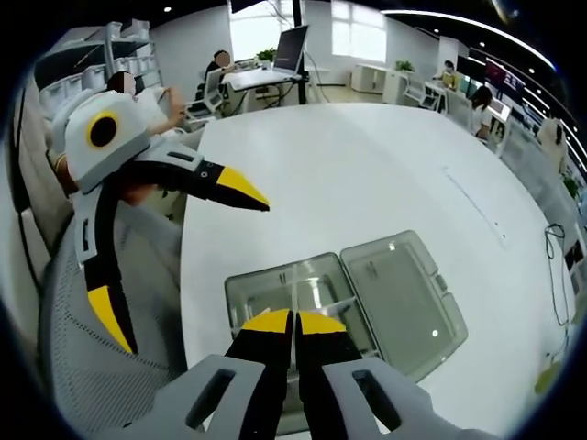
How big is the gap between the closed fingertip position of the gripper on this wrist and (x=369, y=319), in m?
0.072

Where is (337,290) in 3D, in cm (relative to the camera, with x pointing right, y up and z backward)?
(4.7, -7.3, -20.2)

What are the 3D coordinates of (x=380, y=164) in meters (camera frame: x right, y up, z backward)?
(0.181, 0.126, -0.367)

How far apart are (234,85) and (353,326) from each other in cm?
84.7

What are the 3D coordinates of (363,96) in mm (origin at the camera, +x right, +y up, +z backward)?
(1459, 2676, -3245)

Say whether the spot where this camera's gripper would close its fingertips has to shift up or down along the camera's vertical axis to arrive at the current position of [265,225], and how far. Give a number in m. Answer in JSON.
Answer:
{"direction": "up", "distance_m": 0.060}

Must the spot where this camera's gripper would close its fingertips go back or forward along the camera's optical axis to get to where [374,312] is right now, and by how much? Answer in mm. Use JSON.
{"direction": "forward", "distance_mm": 39}

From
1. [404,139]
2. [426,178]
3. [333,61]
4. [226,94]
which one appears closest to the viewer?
[426,178]

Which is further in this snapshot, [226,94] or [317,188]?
[226,94]

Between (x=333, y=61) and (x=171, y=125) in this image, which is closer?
(x=171, y=125)

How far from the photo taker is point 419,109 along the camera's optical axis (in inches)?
28.24

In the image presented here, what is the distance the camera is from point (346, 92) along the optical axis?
11.357ft

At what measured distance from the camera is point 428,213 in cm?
27.9

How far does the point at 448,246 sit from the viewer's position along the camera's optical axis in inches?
9.22

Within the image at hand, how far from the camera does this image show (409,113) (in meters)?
0.642

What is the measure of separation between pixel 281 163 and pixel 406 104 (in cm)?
376.3

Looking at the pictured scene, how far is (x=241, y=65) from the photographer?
2.317 metres

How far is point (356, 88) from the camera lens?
3485 mm

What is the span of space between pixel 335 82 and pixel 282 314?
5091 millimetres

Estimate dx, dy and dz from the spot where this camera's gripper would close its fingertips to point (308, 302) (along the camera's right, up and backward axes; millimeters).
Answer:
(12, -25, -78)

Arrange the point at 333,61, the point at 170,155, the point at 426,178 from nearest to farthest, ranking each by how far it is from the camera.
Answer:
1. the point at 170,155
2. the point at 426,178
3. the point at 333,61

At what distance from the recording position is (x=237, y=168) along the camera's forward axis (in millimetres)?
375

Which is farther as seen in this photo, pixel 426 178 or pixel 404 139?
pixel 404 139

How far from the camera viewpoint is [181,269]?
0.235 meters

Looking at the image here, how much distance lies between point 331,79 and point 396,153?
4.645 metres

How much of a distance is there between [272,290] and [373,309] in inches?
4.48

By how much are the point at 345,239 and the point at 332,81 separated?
16.164 feet
